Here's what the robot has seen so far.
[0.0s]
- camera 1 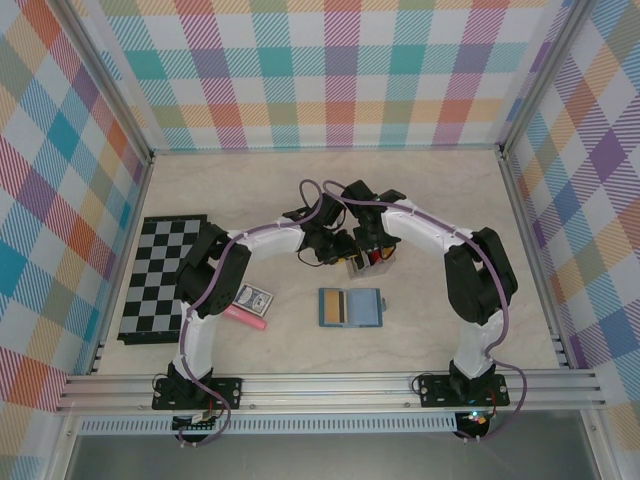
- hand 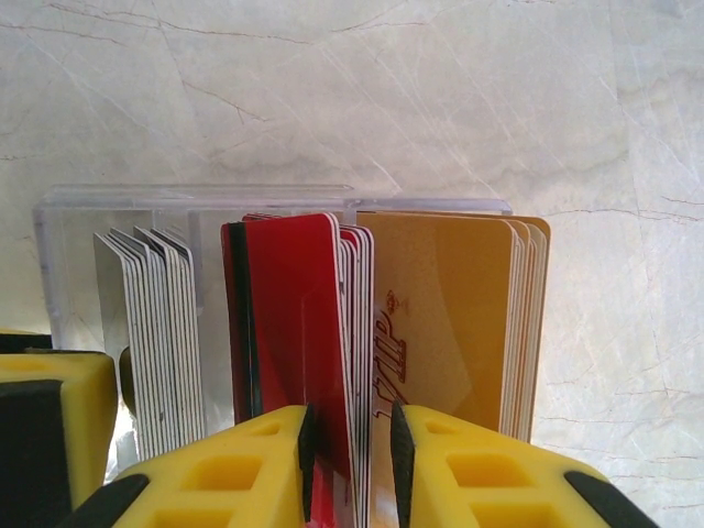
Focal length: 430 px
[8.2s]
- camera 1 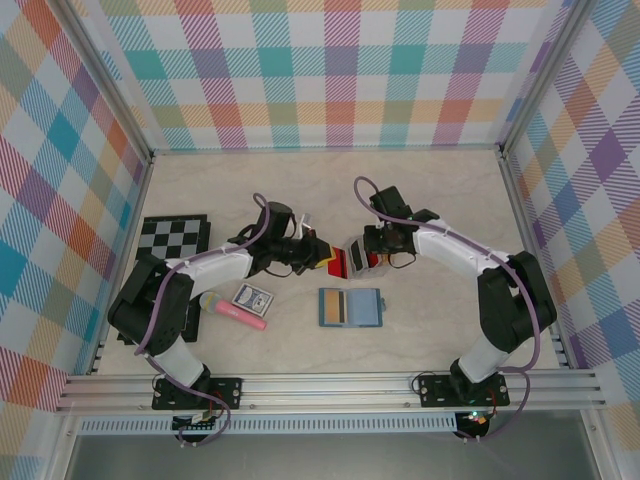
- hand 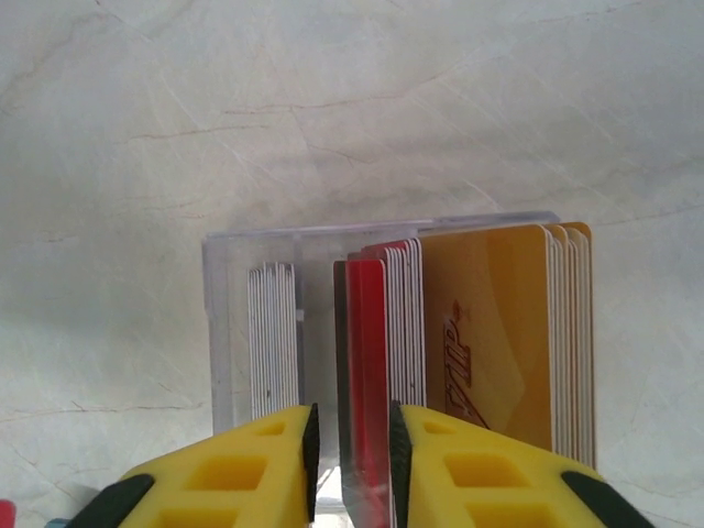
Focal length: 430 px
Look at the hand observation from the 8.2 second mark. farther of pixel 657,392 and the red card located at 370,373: pixel 657,392
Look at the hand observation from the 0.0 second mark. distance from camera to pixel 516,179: 15.9 cm
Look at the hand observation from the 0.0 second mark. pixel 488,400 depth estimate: 9.3 cm
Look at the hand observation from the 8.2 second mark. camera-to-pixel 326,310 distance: 17.5 cm
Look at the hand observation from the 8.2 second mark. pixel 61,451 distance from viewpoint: 20.2 cm
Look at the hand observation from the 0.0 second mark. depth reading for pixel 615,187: 16.7 cm
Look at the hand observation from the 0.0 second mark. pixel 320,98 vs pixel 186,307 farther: pixel 320,98
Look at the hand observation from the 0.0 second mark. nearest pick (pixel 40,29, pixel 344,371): pixel 344,371
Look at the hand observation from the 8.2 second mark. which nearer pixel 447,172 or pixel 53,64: pixel 447,172
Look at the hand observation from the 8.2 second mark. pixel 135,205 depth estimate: 19.2 cm
